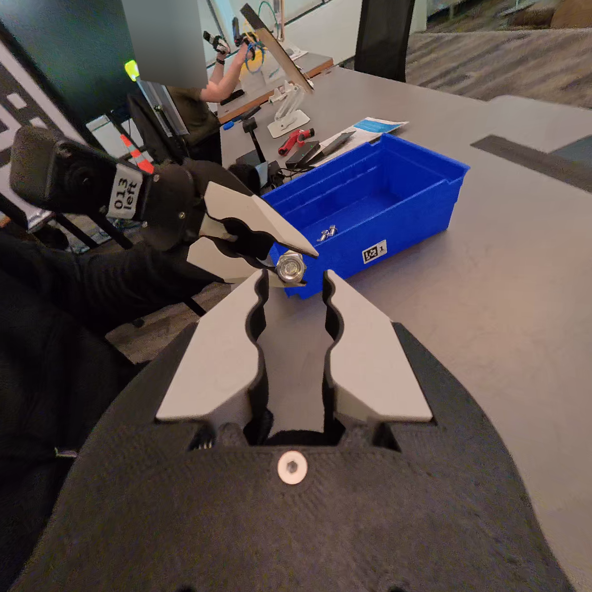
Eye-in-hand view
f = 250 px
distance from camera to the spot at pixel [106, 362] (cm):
29.7
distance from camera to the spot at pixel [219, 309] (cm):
9.9
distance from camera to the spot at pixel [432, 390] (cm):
6.9
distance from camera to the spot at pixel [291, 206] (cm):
50.5
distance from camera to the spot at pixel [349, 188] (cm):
51.2
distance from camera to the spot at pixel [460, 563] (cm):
3.9
